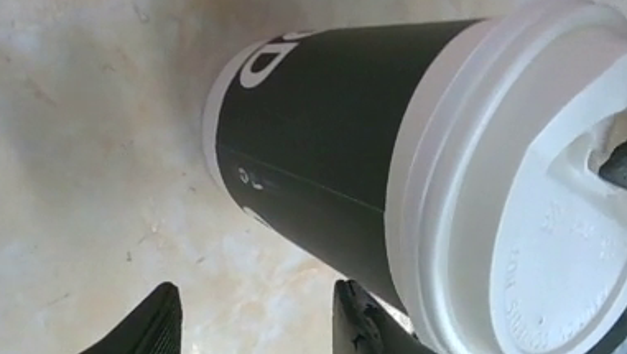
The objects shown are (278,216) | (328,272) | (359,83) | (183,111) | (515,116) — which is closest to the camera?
(515,116)

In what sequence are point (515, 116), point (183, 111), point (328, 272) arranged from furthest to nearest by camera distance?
point (328, 272) → point (183, 111) → point (515, 116)

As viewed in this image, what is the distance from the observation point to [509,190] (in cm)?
14.0

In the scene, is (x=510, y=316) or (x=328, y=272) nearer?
(x=510, y=316)

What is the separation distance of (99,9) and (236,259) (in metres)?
0.10

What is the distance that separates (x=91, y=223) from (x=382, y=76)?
10.4 cm

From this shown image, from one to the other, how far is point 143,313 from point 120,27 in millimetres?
115

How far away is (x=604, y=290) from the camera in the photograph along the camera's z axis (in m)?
0.18

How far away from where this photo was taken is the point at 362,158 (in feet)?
0.53

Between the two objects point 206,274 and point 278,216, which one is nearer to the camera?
point 278,216

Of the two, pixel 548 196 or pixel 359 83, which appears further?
pixel 359 83

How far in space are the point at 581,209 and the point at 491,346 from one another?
3.6cm

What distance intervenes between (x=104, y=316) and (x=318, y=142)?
0.328ft

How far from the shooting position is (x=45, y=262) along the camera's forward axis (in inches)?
8.15

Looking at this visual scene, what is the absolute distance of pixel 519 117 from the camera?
5.58 inches

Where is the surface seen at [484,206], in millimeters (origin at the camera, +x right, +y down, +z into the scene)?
(33, 6, 142)

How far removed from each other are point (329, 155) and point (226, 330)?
0.11 metres

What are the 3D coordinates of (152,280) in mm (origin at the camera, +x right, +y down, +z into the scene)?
(-54, 35, 234)

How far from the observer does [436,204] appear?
0.14 metres

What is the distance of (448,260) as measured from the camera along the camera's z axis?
0.481 feet

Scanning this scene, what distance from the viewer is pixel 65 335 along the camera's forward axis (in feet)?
0.71

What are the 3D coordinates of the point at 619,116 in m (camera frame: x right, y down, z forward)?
(0.064, -0.013, 0.154)

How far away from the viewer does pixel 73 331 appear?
21.8 centimetres
